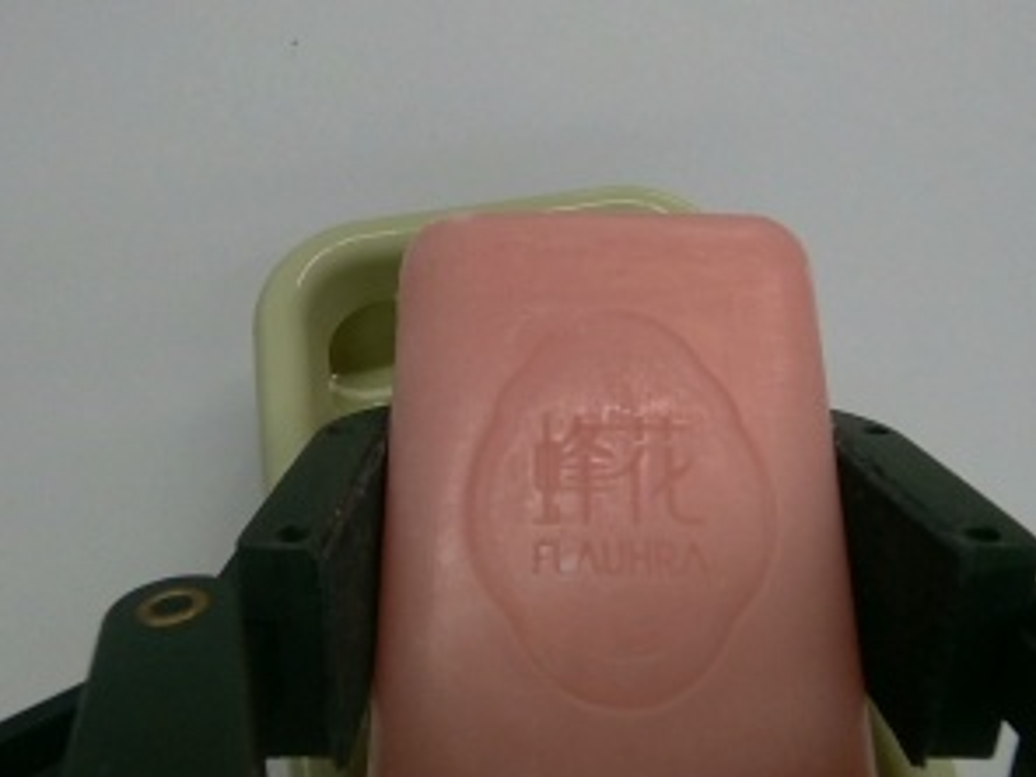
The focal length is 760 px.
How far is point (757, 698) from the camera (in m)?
0.07
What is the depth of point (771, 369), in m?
0.09
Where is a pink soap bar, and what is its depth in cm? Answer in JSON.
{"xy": [617, 687], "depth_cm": 7.4}
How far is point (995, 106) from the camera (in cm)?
20.0
